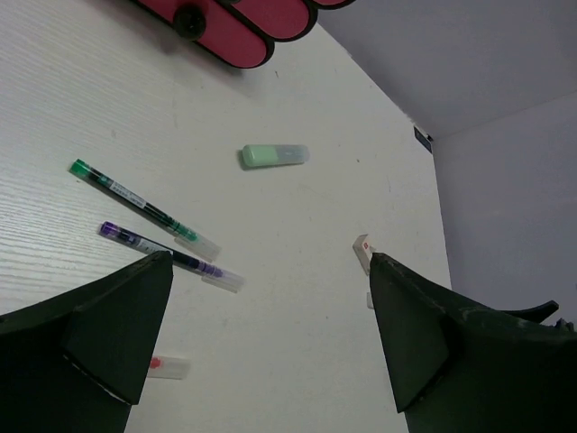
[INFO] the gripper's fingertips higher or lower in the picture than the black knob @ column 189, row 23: lower
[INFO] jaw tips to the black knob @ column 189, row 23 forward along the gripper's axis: 263 mm
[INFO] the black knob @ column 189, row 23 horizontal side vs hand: left
